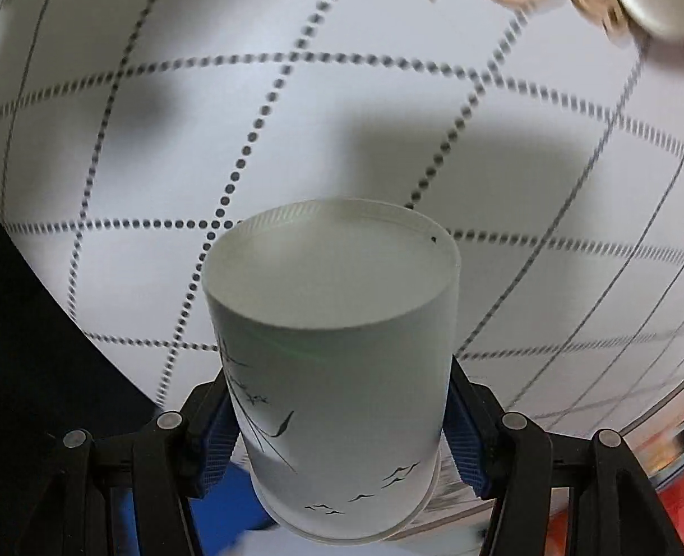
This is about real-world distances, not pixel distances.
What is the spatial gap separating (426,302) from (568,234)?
0.389ft

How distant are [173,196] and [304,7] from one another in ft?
0.303

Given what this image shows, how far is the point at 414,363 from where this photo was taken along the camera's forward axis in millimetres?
68

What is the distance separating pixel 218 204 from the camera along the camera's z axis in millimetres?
132

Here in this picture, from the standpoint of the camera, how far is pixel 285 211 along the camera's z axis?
0.094 m

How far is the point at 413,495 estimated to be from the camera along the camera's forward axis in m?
0.095

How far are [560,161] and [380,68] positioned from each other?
84mm

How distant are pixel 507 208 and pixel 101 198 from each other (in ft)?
0.602

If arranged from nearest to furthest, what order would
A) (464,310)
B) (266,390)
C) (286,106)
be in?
1. (266,390)
2. (286,106)
3. (464,310)

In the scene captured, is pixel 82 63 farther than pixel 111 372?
No

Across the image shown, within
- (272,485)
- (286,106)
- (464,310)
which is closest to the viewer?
(272,485)

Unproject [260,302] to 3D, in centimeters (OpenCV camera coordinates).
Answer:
(-1.5, 0.5, 6.4)

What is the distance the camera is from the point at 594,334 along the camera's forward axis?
0.167m

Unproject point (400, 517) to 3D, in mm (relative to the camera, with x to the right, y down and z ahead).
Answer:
(20, 83, 96)

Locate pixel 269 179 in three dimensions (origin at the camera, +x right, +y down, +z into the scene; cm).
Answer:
(-2.8, -3.8, 12.7)

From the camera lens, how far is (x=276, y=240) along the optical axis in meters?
0.083

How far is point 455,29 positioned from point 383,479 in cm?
14.8

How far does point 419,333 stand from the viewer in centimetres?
6.5

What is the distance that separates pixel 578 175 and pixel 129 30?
0.202m

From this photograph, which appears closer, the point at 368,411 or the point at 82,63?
the point at 368,411

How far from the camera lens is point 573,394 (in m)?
0.193

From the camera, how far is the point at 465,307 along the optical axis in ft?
0.511

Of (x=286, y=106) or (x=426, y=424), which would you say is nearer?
(x=426, y=424)
